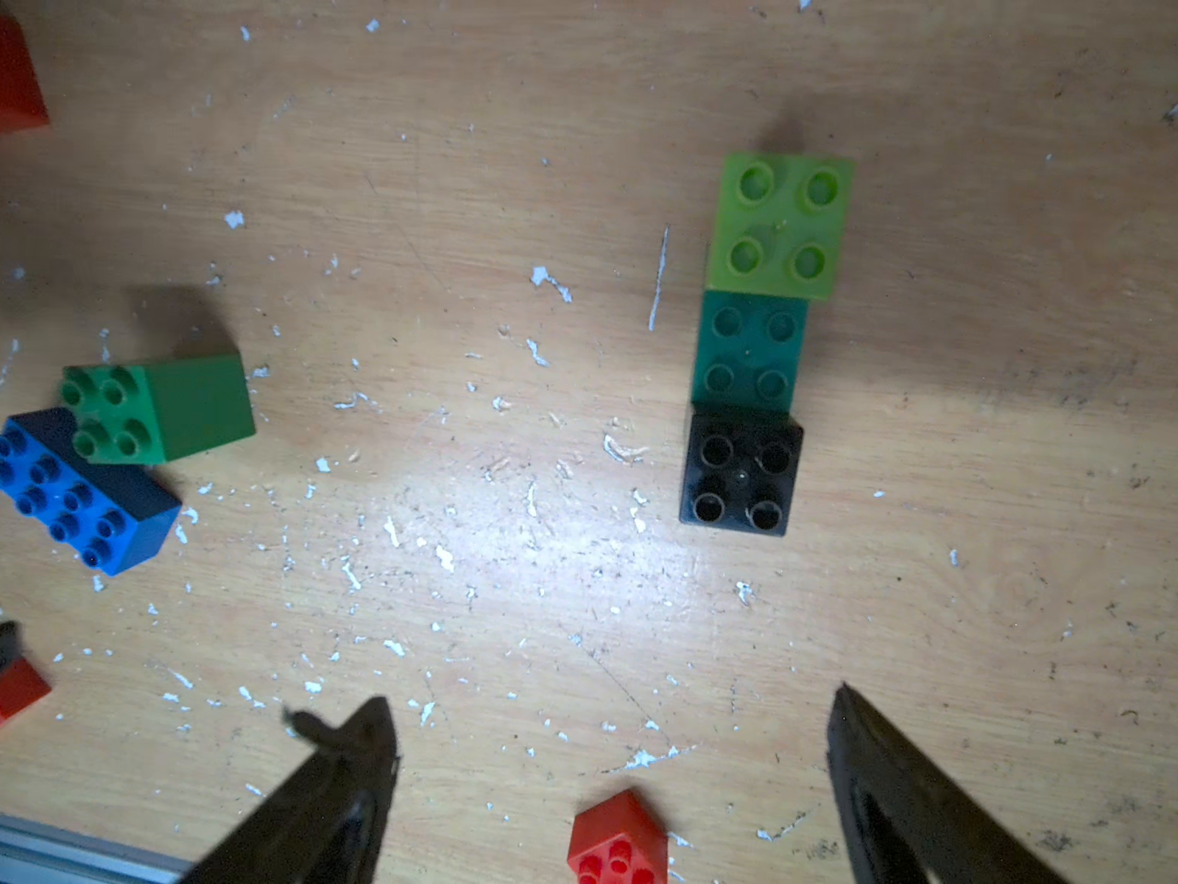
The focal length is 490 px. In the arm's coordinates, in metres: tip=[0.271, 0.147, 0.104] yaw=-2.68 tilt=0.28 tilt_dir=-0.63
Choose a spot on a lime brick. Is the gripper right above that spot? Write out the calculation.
Lime brick: pixel (157, 412)
Where the gripper would land: (635, 523)
Offset right in the picture: about -0.162 m
Offset up in the picture: about 0.040 m
Picture right, in the arm's axes = (cos(yaw), sin(yaw)) = (cos(-2.68), sin(-2.68)) = (-0.895, -0.445)
Picture up, in the arm's axes = (-sin(yaw), cos(yaw)) = (0.445, -0.895)
Move = offset right * picture right + offset up * picture up = -0.162 * (-0.895, -0.445) + 0.040 * (0.445, -0.895) = (0.163, 0.036) m
New position = tip + move = (0.271, 0.147) + (0.163, 0.036) = (0.434, 0.183) m
Distance to move = sqrt(0.163^2 + 0.036^2) = 0.167 m
Lined up (within 0.02 m)? 0.167 >= 0.02, so no
